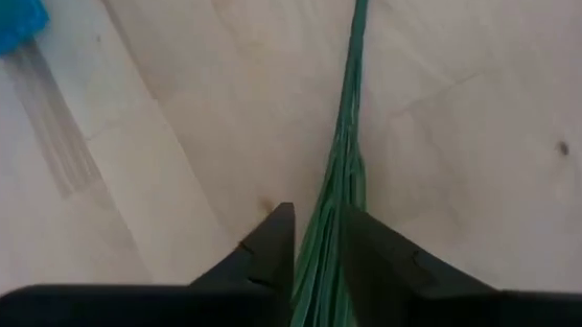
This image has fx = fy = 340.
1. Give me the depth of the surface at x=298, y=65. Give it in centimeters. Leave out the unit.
15.7
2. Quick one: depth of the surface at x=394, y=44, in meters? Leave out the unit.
0.151
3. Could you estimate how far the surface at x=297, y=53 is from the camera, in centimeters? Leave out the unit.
15.7
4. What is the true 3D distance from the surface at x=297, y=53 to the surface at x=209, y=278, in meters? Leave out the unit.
0.121
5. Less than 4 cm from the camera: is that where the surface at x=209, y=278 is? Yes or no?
No.
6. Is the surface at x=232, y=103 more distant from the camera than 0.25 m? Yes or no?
No.
